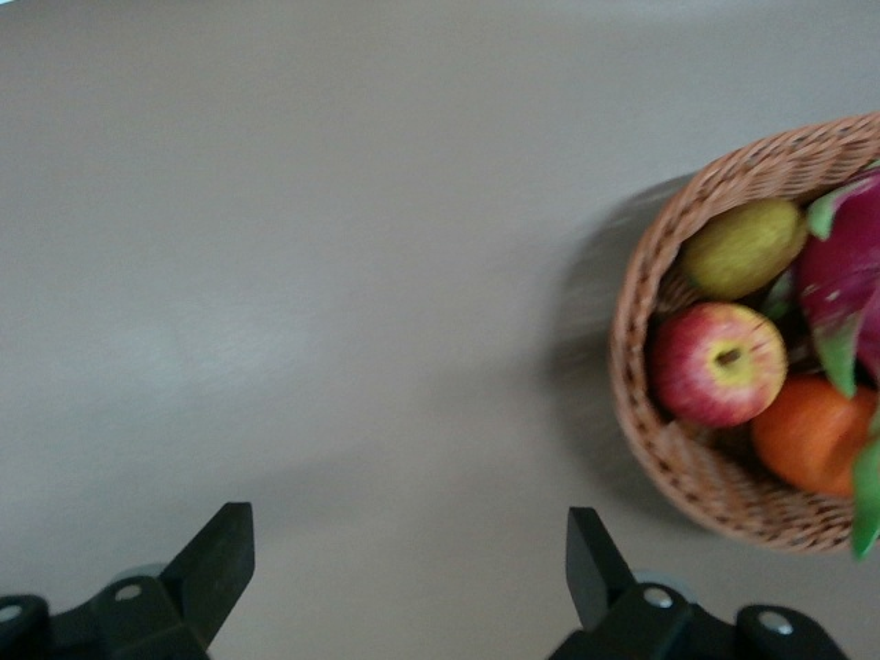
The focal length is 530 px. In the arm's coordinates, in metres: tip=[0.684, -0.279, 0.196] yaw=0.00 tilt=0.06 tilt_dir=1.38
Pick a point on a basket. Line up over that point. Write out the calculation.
Basket: at (660, 455)
Where the gripper would land: (426, 419)
Offset right in the picture ≈ 0.132 m
Offset up in the picture ≈ -0.011 m
Picture right, in the arm's axes = (cos(yaw), sin(yaw)) = (cos(0.00), sin(0.00)) = (1.000, 0.000)
Picture up, in the arm's axes = (-sin(yaw), cos(yaw)) = (0.000, 1.000)
Move = offset right * picture right + offset up * picture up = 0.132 * (1.000, 0.000) + (-0.011) * (0.000, 1.000) = (0.132, -0.011) m
New position = tip + move = (0.684, -0.279) + (0.132, -0.011) = (0.816, -0.290) m
Distance to move = sqrt(0.132^2 + (-0.011)^2) = 0.132 m
Lined up before moving (within 0.02 m)? 0.132 >= 0.02, so no
